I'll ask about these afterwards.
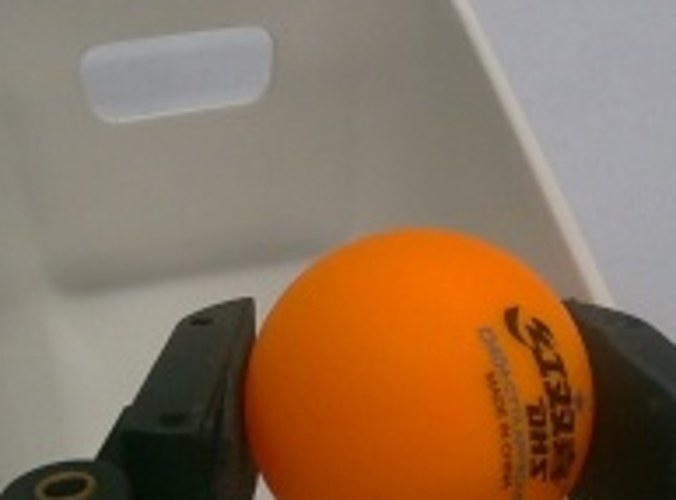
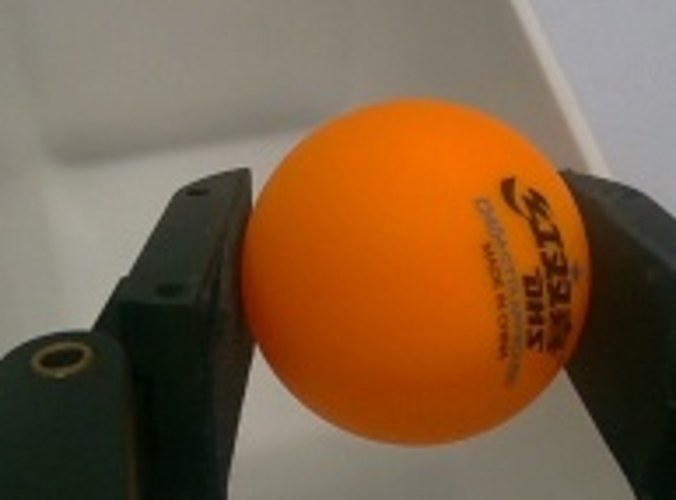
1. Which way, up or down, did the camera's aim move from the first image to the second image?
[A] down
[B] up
[A] down
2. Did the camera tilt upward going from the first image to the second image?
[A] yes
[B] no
[B] no
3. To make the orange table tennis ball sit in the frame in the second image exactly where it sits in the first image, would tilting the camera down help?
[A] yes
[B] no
[B] no
